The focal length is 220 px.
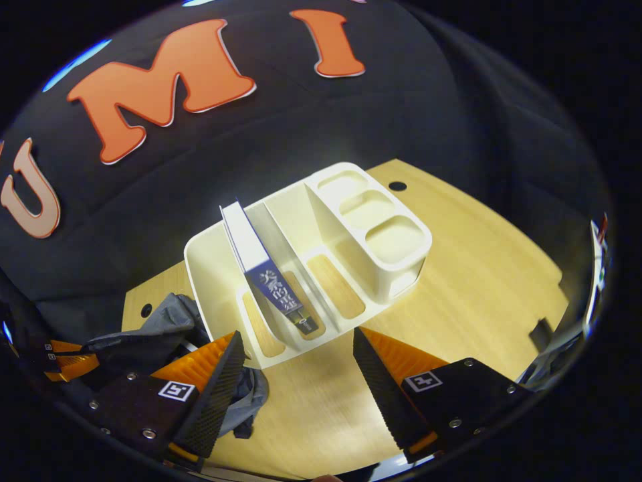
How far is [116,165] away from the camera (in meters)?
0.258

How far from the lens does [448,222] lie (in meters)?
0.458

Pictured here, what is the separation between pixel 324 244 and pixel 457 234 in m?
0.318

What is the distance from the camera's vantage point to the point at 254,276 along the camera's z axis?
185mm

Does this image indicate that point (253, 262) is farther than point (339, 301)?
No

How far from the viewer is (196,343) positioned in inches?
13.12

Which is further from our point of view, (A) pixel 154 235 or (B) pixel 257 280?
(A) pixel 154 235

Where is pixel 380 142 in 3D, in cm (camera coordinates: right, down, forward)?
(19.2, -33.7, 58.1)

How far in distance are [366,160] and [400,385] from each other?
2.153ft

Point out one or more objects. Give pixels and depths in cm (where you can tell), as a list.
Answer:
- cream bookshelf (394, 268): 26.7 cm
- tabletop (481, 268)

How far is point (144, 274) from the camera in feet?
1.643

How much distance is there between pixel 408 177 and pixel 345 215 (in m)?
0.410

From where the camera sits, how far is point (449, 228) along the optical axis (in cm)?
44.6

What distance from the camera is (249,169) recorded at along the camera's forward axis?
45.9 cm

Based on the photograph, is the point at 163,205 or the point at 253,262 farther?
the point at 163,205

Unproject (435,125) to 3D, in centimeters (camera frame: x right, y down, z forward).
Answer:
(44.3, -47.4, 59.8)

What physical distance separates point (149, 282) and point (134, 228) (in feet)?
0.837

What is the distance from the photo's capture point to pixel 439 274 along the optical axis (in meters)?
0.375
